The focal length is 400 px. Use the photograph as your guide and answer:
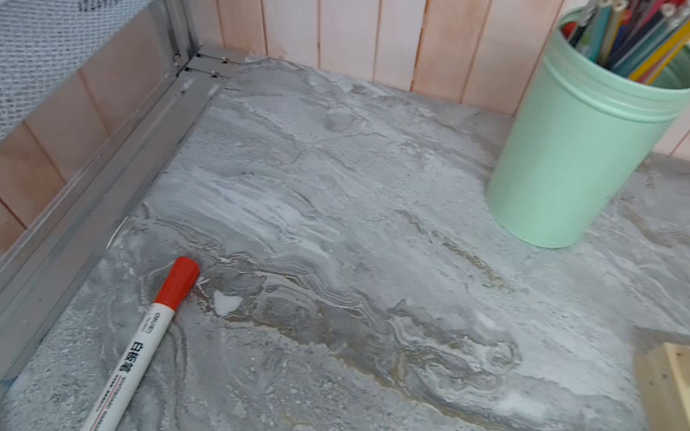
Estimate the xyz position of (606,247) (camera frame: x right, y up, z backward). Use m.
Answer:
(0.248, -0.029, -0.343)

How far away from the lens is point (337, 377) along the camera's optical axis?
0.27 metres

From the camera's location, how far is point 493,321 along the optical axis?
296 mm

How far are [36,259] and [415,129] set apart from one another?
0.35 meters

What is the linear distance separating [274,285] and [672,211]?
1.328 feet

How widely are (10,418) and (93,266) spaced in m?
0.10

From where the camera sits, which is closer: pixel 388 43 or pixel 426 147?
pixel 426 147

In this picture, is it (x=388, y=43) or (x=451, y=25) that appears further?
(x=388, y=43)

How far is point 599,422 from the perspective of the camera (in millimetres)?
250

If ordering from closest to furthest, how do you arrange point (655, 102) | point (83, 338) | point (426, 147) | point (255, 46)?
point (655, 102) < point (83, 338) < point (426, 147) < point (255, 46)

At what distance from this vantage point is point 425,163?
0.40m

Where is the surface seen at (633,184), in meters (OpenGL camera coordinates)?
(0.314, 0.031, -0.395)

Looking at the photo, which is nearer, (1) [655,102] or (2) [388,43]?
(1) [655,102]

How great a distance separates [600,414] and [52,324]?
38.4 centimetres

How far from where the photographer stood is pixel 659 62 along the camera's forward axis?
22.2 centimetres

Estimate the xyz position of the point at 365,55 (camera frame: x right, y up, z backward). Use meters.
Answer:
(0.028, 0.172, -0.476)

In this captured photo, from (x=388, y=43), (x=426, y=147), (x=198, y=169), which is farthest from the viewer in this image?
(x=388, y=43)

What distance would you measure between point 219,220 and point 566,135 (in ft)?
0.92

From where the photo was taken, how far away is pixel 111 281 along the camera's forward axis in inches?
12.20

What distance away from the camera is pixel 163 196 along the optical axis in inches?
14.22

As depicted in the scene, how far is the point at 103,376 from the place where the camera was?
10.50 inches

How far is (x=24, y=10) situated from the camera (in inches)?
9.62

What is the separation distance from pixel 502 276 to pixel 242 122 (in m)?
0.29
